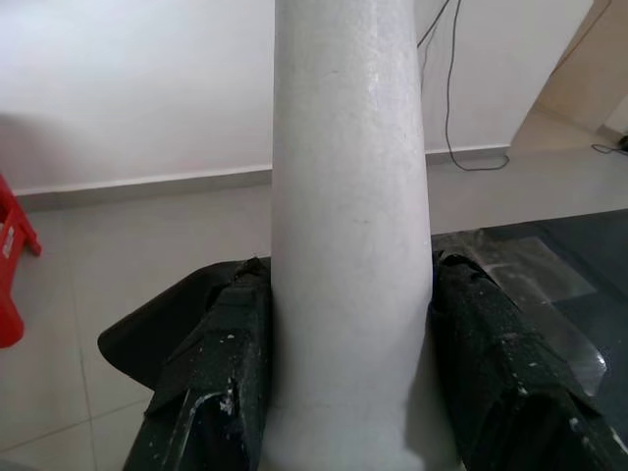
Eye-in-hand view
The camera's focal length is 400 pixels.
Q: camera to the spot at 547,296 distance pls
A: ~25.6 cm
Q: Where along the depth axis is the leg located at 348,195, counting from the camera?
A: ~7.4 cm
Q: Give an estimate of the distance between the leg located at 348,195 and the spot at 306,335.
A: ~2.7 cm
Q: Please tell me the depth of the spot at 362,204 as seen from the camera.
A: ~7.4 cm
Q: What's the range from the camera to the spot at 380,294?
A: ~7.3 cm
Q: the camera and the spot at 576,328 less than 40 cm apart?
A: yes
